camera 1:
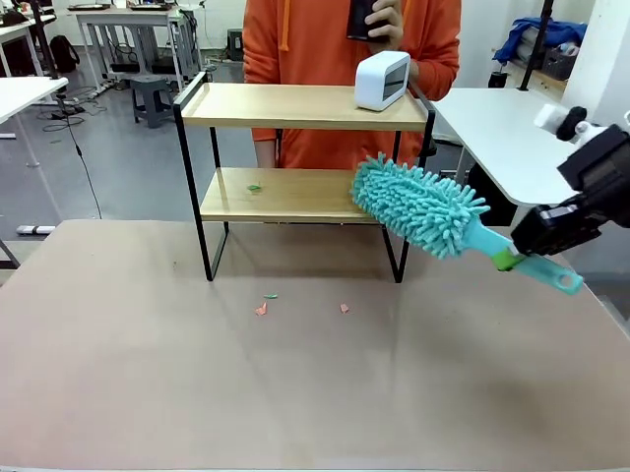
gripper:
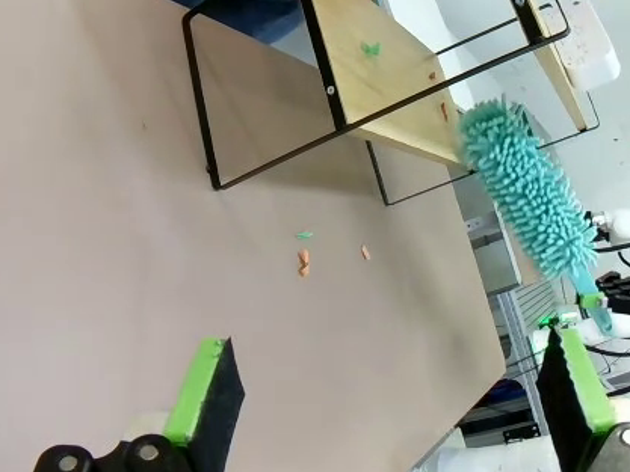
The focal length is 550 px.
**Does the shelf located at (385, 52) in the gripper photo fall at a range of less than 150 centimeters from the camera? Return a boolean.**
True

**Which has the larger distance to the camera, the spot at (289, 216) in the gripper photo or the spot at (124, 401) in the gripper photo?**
The spot at (289, 216) in the gripper photo.

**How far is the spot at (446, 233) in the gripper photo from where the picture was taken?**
108.1 centimeters.

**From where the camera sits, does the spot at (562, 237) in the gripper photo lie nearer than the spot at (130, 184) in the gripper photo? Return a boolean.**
False

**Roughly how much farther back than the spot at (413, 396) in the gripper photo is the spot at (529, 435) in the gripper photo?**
127.5 centimeters.

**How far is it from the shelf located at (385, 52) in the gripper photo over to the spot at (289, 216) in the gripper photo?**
22.3 centimeters.

